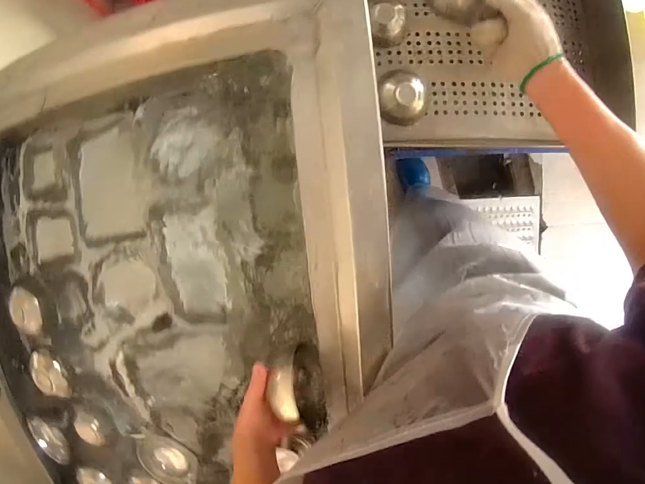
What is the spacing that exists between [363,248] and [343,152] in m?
0.094

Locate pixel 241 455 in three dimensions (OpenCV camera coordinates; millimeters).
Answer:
(-98, 257, 423)

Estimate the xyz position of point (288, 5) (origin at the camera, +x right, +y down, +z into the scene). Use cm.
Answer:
(-3.3, -23.2, 33.8)

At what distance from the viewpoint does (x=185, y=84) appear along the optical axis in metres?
0.380

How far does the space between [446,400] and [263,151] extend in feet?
0.992

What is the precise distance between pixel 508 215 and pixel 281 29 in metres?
1.077

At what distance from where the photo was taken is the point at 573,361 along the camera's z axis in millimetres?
177

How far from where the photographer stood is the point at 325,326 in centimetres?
42.2

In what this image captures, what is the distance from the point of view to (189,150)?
0.407 m

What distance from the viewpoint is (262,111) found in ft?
1.267

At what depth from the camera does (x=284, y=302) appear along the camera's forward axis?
0.442 metres

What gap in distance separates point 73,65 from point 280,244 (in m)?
0.335

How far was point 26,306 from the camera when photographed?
482mm

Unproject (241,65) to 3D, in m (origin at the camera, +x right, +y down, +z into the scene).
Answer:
(-0.081, -0.178, 0.364)

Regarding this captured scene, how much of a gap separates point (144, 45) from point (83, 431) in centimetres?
61.6

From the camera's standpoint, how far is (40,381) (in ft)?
1.675

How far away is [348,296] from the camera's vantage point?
1.327 ft
